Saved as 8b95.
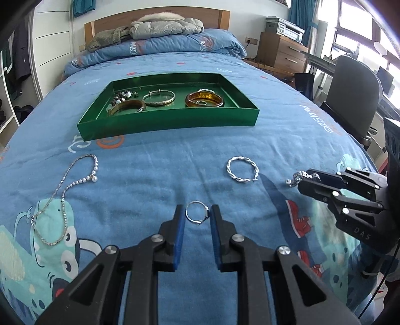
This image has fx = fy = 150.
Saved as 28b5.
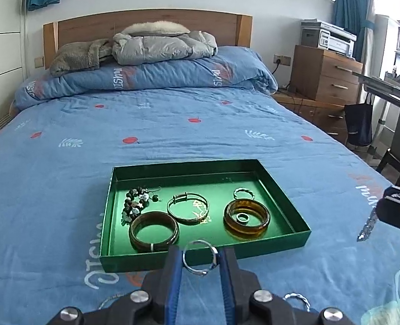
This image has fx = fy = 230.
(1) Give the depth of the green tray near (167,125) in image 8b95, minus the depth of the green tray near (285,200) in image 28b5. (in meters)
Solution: -0.163 m.
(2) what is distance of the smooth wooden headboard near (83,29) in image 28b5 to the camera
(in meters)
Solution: 1.339 m.
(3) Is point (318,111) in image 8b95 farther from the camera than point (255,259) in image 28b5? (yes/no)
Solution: Yes.
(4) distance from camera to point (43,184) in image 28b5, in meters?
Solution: 0.428 m.
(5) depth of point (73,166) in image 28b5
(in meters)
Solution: 0.492 m.
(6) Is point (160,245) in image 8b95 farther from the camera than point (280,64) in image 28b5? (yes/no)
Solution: No.
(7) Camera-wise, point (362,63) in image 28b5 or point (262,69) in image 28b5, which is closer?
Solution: Point (262,69) in image 28b5.
